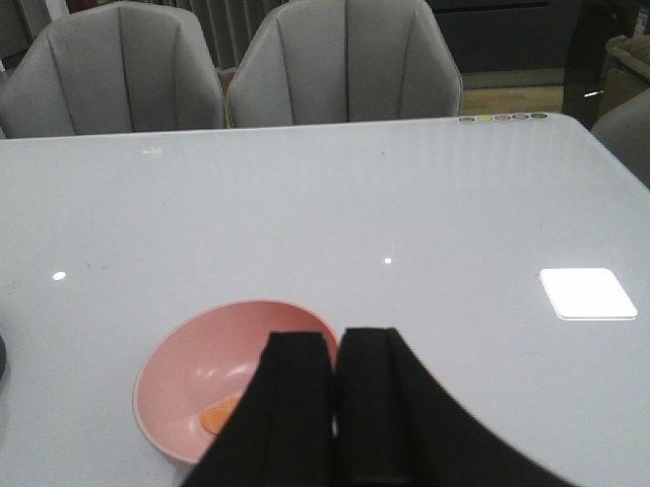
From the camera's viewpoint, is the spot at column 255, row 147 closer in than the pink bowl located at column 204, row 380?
no

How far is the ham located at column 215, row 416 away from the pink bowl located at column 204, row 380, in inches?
1.2in

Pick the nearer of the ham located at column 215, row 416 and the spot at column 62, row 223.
the ham located at column 215, row 416

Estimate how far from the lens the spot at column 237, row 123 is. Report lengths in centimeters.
105.1cm

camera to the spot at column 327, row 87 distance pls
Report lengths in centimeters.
110.7cm

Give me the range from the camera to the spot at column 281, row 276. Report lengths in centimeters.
49.7cm

